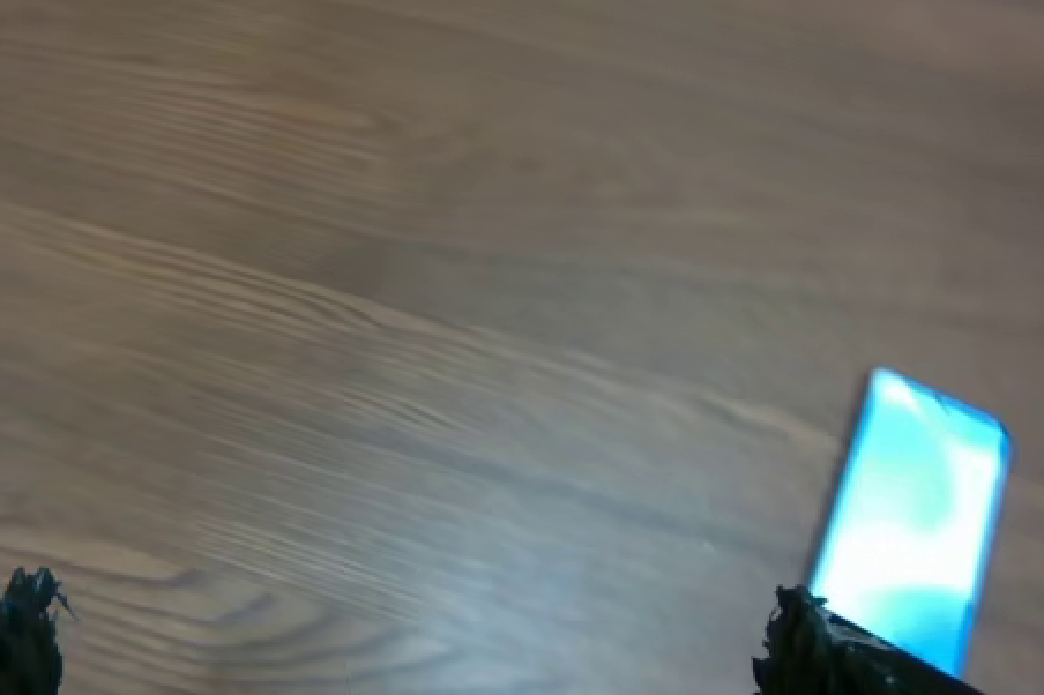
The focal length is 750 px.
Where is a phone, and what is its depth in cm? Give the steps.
Pixel: (913, 518)
Endpoints: (836, 498), (989, 542)
Size in pixels = √((989 - 836)² + (542 - 498)²) = 159 px
Actual size ≈ 7.9 cm
Distance from the camera = focal length × actual size / size in pixels = 750 × 7.9 / 159 = 37.3 cm
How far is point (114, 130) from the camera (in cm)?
45.1
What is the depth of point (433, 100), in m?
0.473
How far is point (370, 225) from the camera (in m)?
0.436
